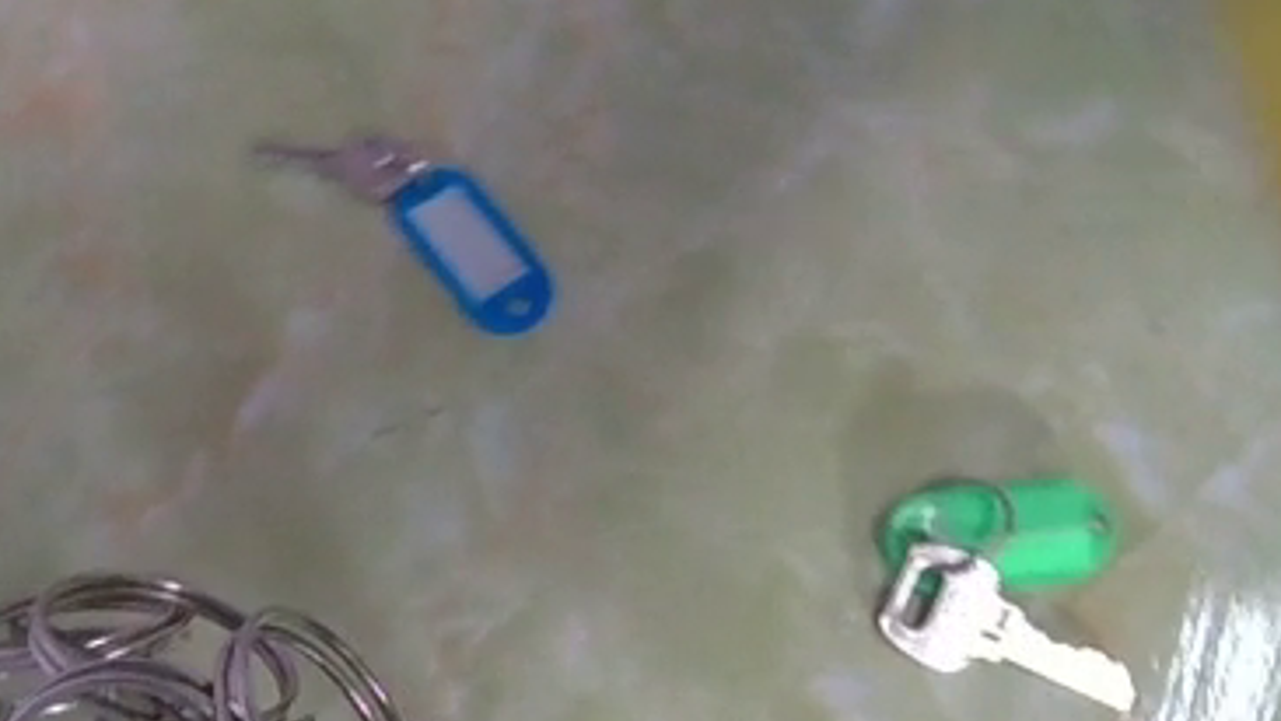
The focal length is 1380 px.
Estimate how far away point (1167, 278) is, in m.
0.323
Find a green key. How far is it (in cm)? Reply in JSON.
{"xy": [1044, 530], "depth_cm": 29.1}
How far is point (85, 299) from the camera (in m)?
0.329
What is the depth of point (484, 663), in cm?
29.2
